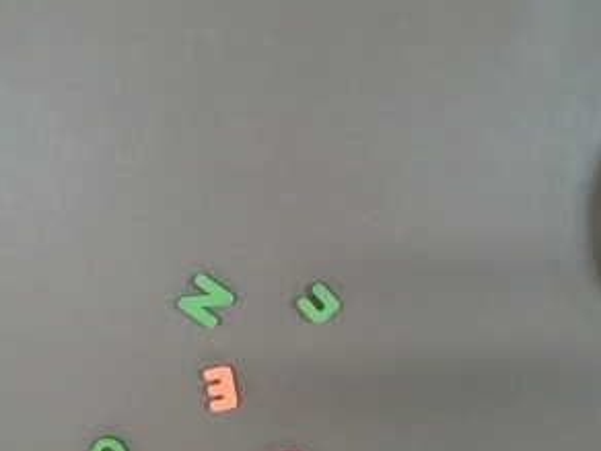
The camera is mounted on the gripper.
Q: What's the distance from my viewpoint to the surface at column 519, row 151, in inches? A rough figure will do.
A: 24 in.
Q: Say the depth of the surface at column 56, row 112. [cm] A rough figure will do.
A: 55 cm.
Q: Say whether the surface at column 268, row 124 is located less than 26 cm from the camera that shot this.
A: No.
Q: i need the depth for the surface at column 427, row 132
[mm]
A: 592 mm.
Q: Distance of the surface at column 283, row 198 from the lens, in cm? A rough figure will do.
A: 58 cm.
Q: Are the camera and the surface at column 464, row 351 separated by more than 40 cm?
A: Yes.
